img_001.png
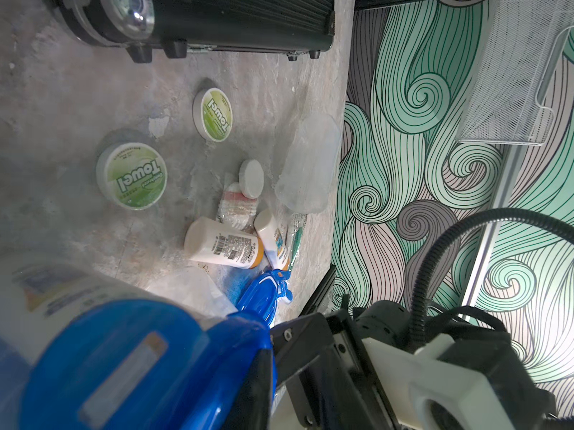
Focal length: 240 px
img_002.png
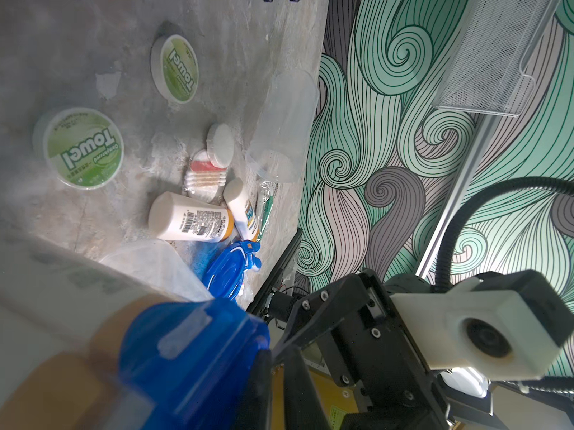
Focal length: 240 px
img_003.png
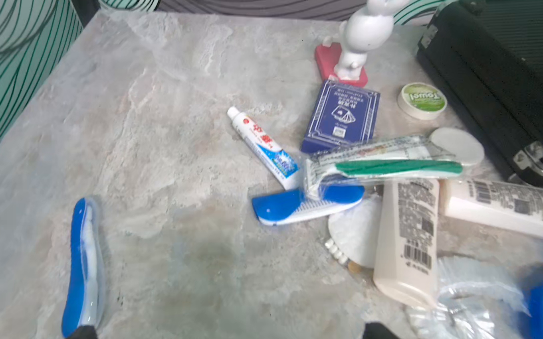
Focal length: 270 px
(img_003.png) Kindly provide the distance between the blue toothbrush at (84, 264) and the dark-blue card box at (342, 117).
around 0.262 m
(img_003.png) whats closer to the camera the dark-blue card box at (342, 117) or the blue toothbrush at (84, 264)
the blue toothbrush
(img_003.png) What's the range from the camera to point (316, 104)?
around 0.296 m
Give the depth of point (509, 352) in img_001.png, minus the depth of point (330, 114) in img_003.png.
-0.181 m
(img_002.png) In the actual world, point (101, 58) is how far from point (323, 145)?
around 0.652 m
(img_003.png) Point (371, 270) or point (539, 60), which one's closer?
point (371, 270)
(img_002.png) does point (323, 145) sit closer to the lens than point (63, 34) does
no
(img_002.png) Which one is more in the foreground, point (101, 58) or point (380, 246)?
point (101, 58)
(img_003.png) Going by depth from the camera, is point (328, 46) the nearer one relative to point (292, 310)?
no
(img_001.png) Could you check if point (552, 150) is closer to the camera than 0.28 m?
no
